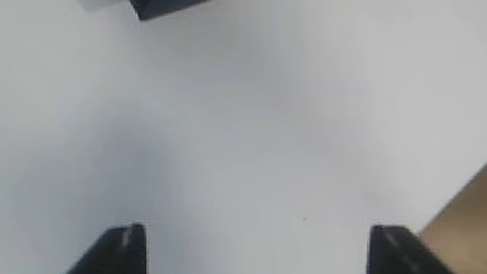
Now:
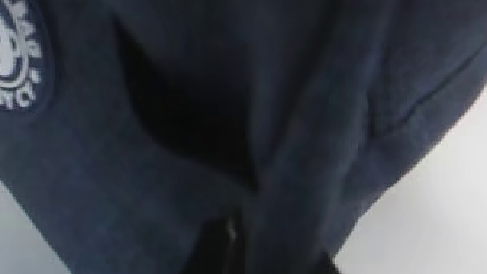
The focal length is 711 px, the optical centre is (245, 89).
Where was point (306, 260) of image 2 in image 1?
on the gripper
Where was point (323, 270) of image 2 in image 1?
on the gripper
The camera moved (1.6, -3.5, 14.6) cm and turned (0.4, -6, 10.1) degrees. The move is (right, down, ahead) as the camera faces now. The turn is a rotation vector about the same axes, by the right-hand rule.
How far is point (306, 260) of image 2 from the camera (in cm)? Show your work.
Same point in image 1: it moves with the camera, so can't triangulate
Depth ~ 10.1 cm
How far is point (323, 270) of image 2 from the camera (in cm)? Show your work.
Same point in image 1: it moves with the camera, so can't triangulate
Depth ~ 9.9 cm
